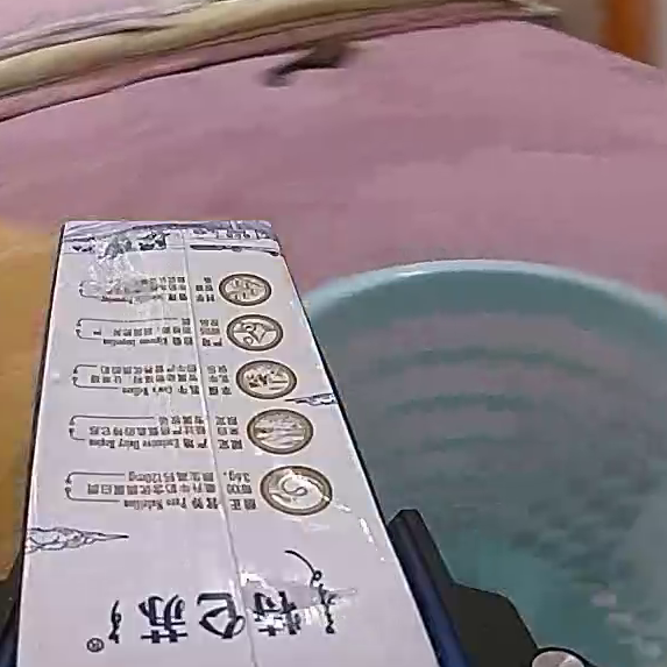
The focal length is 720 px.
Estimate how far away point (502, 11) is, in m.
1.641
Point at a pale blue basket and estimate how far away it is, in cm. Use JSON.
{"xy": [601, 465], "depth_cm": 37.2}
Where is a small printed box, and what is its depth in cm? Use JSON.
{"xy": [220, 628], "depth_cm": 8.9}
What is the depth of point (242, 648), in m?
0.087
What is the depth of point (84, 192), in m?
1.010
